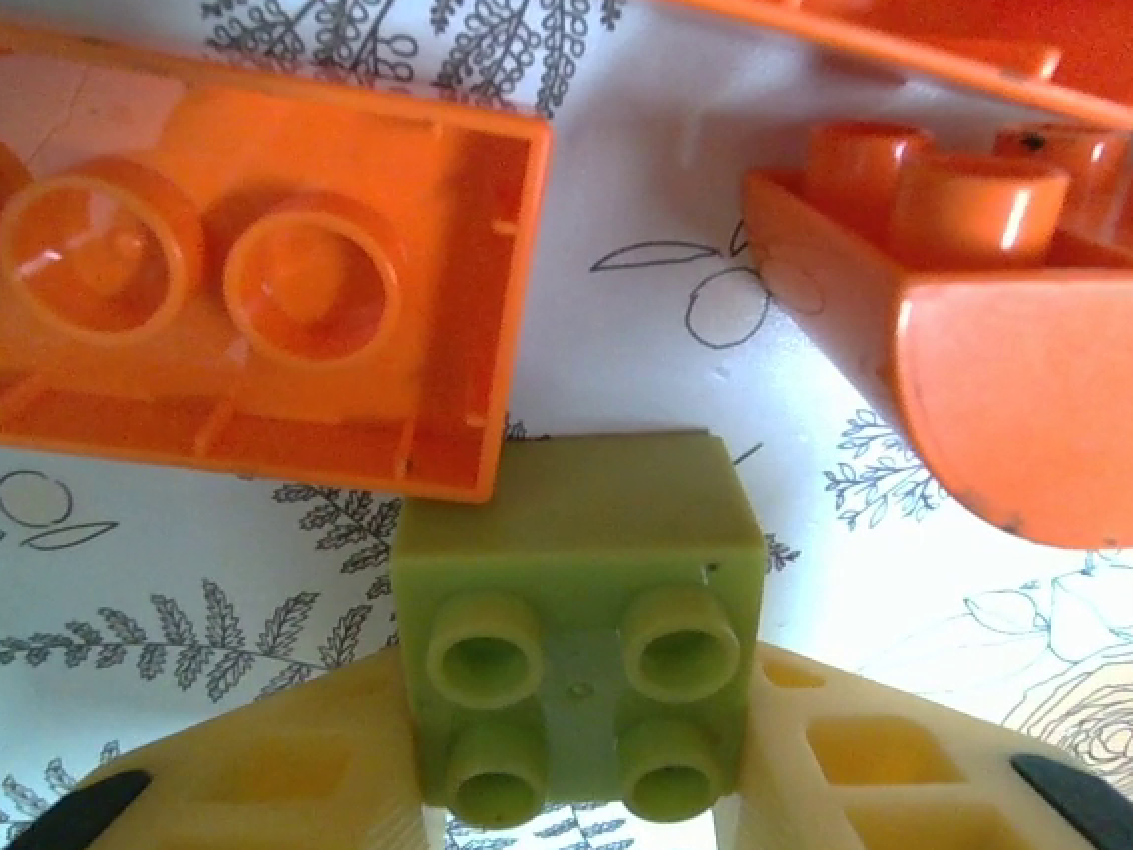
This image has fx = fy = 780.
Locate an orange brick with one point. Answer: x=220, y=274
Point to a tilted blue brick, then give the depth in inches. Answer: Not in the image
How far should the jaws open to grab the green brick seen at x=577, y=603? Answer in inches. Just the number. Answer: 1.2
